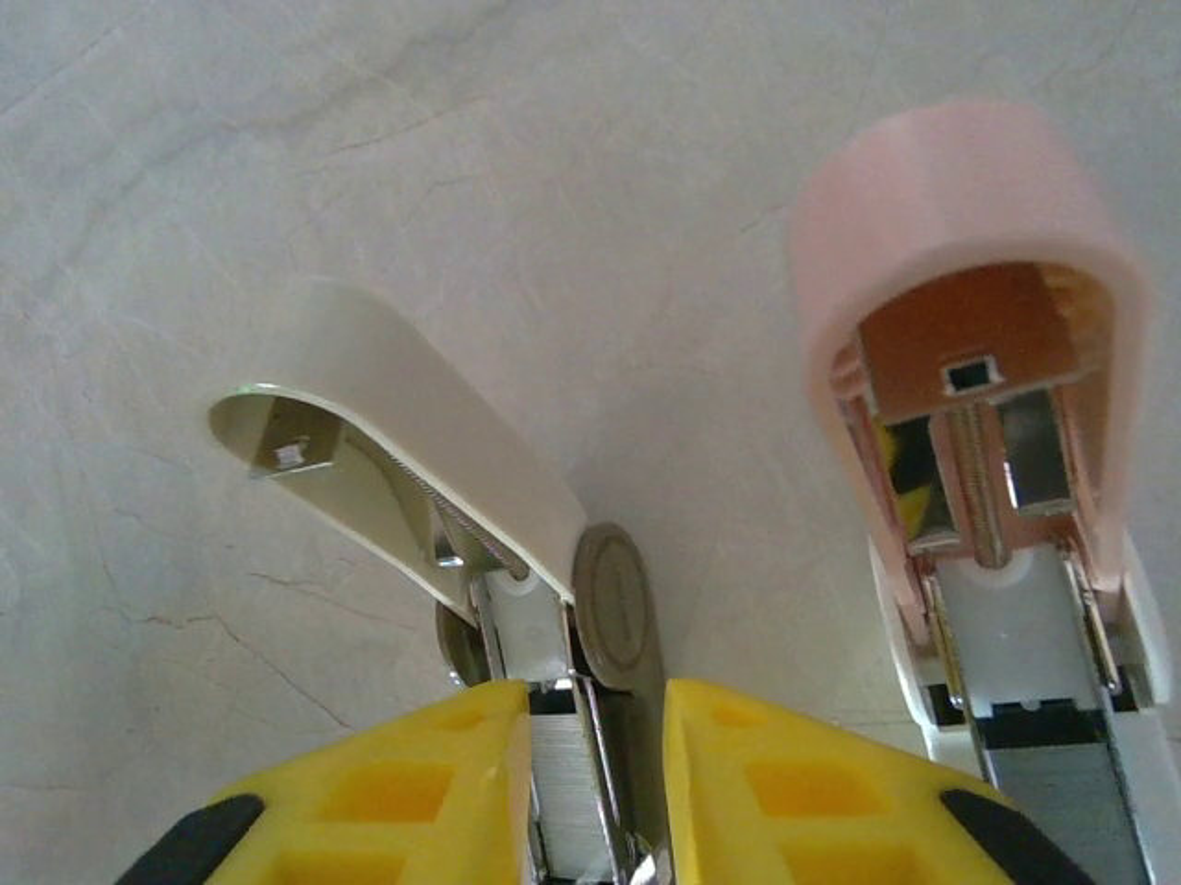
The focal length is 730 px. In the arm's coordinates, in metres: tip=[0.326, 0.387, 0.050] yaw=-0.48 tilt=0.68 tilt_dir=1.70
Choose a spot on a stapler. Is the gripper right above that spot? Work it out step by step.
Stapler: at (434, 434)
Where the gripper would land: (640, 688)
Gap right in the image ≈ -0.008 m
Gap up in the image ≈ 0.035 m
Image right, in the arm's axes = (cos(yaw), sin(yaw)) = (cos(-0.48), sin(-0.48)) = (0.887, -0.462)
Image up, in the arm's axes = (-sin(yaw), cos(yaw)) = (0.462, 0.887)
Move = gap right × image right + gap up × image up = -0.008 × (0.887, -0.462) + 0.035 × (0.462, 0.887) = (0.009, 0.035) m
New position = tip + move = (0.326, 0.387) + (0.009, 0.035) = (0.335, 0.422) m
Distance to move = √(0.009² + 0.035²) = 0.036 m
Lined up (within 0.02 m)? 0.036 ≥ 0.02, so no
